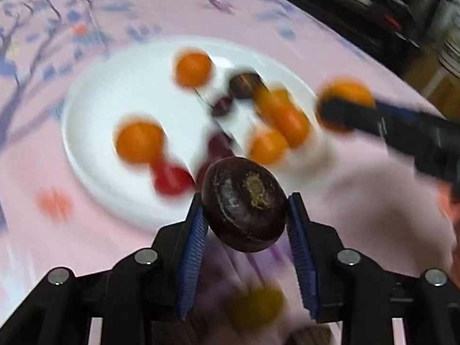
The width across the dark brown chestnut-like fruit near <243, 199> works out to 0.03 metres.
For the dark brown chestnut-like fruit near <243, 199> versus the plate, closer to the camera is the dark brown chestnut-like fruit.
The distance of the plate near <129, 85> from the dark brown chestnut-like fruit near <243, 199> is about 0.25 metres.
